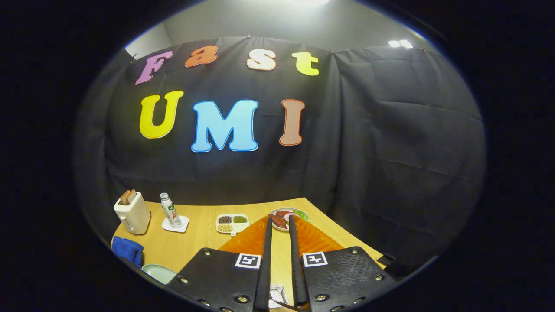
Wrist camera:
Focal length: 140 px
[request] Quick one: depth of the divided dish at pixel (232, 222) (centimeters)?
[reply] roughly 60.5 cm
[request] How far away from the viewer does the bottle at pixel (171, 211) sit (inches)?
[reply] roughly 17.9 in
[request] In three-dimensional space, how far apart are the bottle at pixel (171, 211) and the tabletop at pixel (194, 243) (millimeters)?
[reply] roughly 193 mm
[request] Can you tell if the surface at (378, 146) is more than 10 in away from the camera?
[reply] yes
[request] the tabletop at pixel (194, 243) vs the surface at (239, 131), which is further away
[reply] the surface at (239, 131)
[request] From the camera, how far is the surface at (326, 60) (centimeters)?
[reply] roughly 75.8 cm
